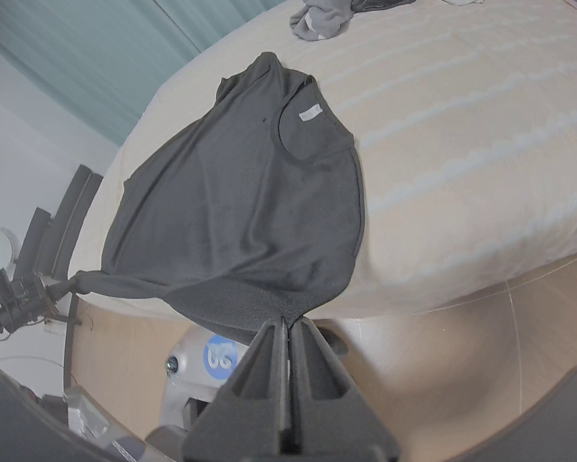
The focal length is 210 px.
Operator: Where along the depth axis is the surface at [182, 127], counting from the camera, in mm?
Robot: 483 mm.
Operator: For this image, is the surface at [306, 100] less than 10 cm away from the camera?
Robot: Nope.
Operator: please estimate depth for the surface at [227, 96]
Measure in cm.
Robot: 39.7 cm.
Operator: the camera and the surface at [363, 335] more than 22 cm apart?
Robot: Yep.
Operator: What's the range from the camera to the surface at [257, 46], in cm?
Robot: 50.6 cm.
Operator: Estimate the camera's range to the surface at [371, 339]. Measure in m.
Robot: 0.484 m.
